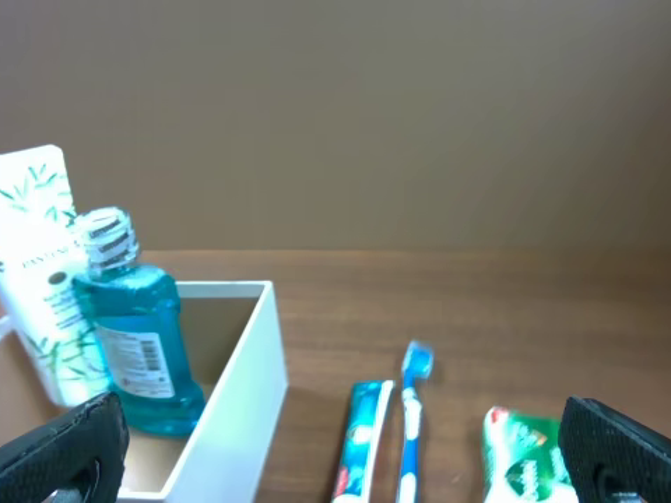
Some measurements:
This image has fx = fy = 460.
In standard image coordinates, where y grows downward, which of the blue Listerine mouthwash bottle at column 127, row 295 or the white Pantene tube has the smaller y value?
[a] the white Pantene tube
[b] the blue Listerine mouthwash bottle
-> [a] the white Pantene tube
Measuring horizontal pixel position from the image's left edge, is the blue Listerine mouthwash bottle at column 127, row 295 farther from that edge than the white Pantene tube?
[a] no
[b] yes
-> [b] yes
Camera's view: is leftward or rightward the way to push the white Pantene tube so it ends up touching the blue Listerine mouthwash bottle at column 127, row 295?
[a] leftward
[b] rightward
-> [b] rightward
